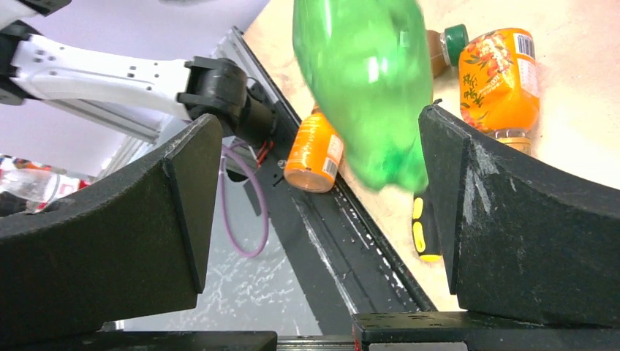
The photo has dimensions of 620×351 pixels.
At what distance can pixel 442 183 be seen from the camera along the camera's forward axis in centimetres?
11.0

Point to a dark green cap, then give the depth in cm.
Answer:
(447, 40), 33.2 cm

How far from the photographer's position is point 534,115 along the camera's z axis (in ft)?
0.929

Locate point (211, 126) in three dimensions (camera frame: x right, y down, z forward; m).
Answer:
(-0.042, -0.021, 0.128)

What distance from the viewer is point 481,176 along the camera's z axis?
0.280 feet

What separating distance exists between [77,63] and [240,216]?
28.9 cm

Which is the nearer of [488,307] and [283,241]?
[488,307]

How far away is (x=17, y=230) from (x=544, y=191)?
9.9cm

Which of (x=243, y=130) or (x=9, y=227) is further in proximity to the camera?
(x=243, y=130)

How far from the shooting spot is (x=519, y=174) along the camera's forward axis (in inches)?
2.85

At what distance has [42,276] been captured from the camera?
56mm

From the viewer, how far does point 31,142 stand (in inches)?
27.44

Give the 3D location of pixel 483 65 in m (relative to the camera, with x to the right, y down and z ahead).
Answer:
(0.153, -0.105, 0.288)

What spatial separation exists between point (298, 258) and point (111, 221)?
358 mm

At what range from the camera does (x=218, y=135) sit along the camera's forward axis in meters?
0.135

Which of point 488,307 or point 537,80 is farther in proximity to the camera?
point 537,80

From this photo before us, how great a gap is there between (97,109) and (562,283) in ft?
2.647

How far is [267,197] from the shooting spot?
0.486m
